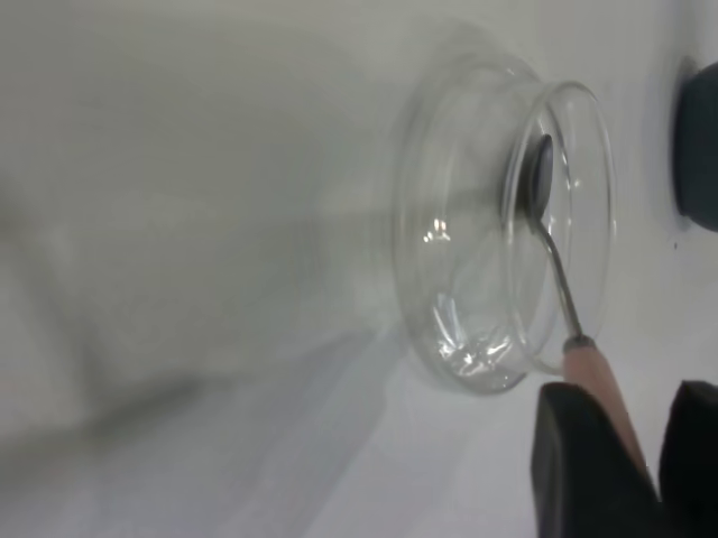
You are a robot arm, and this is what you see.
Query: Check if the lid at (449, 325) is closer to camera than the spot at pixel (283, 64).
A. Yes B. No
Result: B. No
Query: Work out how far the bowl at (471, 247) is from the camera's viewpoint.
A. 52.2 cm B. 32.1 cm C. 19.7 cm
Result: C. 19.7 cm
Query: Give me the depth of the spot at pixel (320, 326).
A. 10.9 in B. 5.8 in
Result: B. 5.8 in
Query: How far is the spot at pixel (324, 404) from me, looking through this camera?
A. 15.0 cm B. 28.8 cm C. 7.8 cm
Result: A. 15.0 cm
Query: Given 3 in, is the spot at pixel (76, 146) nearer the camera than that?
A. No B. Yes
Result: A. No
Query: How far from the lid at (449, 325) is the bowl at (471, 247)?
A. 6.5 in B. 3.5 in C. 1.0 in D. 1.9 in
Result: C. 1.0 in
